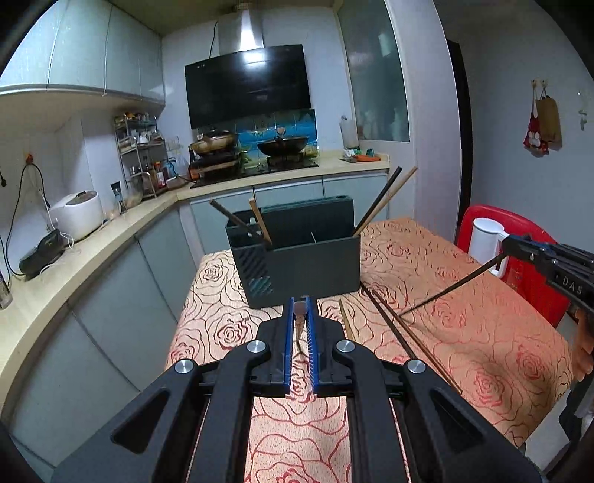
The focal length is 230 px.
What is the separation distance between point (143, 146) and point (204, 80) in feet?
2.00

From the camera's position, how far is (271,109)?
133.7 cm

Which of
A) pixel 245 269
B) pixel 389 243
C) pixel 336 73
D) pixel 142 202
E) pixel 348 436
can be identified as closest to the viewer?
pixel 348 436

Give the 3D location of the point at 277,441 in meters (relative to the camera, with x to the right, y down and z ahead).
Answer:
(-0.021, 0.215, 0.184)

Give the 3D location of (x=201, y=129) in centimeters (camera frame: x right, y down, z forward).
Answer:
(-70.3, -87.0, 143.1)

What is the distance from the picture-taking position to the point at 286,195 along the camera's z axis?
3.858ft

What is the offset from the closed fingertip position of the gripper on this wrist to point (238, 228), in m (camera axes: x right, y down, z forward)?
(-0.086, -0.062, 0.199)

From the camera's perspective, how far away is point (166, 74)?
3.852 feet

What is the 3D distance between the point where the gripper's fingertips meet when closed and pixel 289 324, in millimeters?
37

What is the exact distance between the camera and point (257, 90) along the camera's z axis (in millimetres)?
1262

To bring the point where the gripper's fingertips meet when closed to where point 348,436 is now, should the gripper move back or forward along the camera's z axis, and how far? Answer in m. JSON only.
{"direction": "forward", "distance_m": 0.051}

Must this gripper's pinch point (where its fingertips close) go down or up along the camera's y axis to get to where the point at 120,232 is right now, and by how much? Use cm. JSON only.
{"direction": "up", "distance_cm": 8.6}

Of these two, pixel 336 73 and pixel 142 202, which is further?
pixel 336 73

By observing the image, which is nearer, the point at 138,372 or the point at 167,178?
the point at 138,372

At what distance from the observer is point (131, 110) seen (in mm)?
994

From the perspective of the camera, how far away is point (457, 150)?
0.86 m

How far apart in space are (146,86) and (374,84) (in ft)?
4.78

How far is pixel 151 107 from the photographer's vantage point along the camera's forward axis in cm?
115.6

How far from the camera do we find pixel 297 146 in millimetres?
1273

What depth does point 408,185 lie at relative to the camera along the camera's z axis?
99.1 centimetres

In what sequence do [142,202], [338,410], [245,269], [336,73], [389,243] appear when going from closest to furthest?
[338,410]
[245,269]
[389,243]
[142,202]
[336,73]

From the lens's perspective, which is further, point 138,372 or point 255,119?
point 255,119

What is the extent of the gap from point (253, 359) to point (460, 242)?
109.2 centimetres

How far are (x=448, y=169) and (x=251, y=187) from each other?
1.01 metres

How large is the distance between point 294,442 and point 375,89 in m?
1.49

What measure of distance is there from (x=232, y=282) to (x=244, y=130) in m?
1.37

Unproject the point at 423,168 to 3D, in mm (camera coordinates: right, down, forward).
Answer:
(584, -358, 896)
